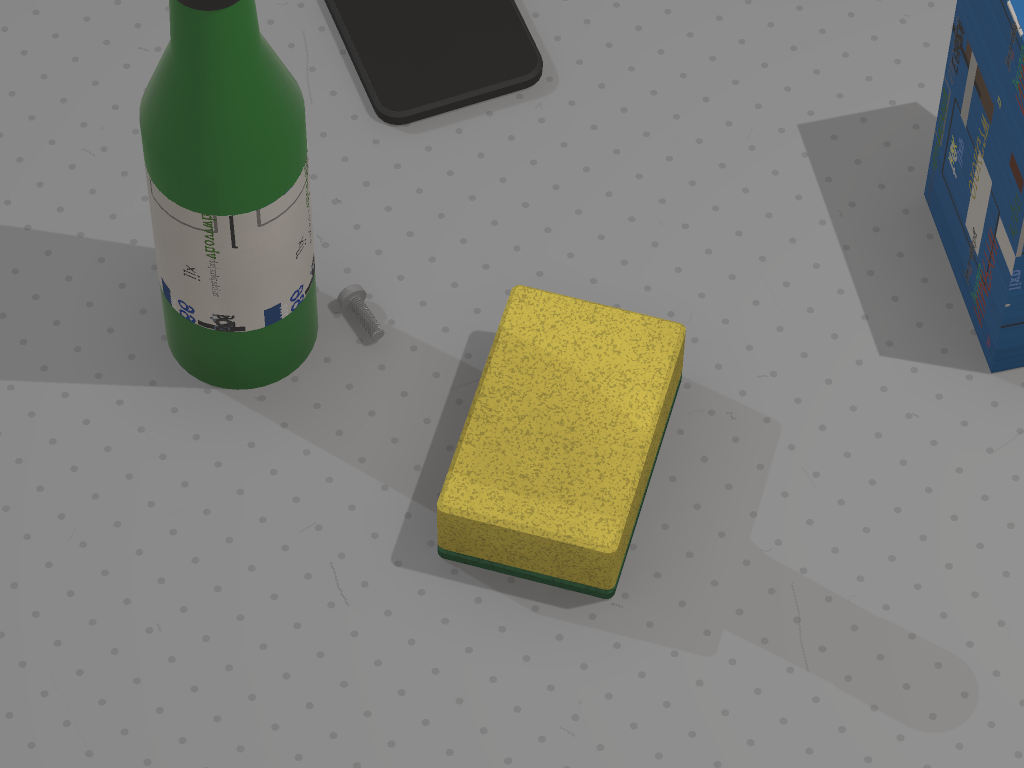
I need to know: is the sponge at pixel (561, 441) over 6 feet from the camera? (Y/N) N
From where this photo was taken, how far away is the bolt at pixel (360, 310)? 4.8 feet
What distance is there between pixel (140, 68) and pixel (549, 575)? 1.0 feet
